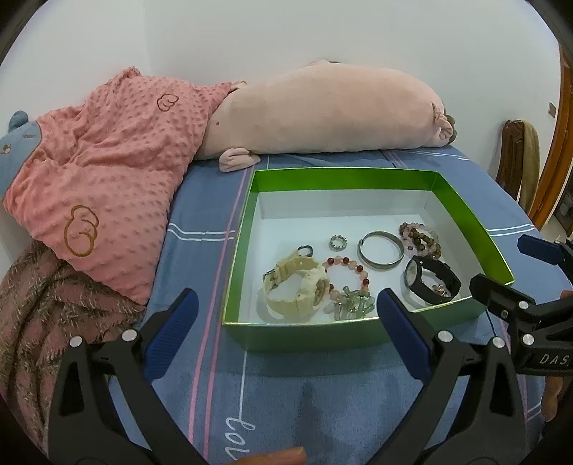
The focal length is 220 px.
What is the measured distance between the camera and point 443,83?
520mm

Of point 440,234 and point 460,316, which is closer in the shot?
point 460,316

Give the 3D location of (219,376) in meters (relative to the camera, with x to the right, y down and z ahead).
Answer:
(-0.061, 0.136, 0.162)

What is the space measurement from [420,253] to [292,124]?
328 millimetres

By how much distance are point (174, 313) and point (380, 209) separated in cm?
29.8

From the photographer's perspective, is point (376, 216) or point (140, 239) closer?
point (140, 239)

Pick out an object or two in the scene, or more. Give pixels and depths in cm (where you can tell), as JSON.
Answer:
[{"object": "black watch", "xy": [435, 281], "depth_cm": 21.7}, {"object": "brown throw", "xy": [39, 304]}, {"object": "dark ring", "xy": [305, 251]}, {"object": "long pink plush pillow", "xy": [322, 114], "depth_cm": 39.3}, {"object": "silver bangle", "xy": [380, 250]}, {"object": "pink dotted blanket", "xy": [107, 172], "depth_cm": 23.2}]

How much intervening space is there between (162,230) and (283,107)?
12.73 inches

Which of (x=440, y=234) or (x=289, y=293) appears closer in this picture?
(x=289, y=293)

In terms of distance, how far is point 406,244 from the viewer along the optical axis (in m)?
0.263

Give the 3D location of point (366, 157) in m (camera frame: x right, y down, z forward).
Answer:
(0.178, -0.157, 0.452)

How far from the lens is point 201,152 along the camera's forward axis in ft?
1.465

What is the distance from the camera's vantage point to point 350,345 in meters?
0.169

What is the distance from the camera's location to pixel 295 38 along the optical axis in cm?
45.8

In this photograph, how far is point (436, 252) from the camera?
23.6 cm

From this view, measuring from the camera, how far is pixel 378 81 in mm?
379

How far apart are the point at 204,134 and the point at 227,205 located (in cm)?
19.9

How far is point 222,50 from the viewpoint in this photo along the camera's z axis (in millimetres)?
468
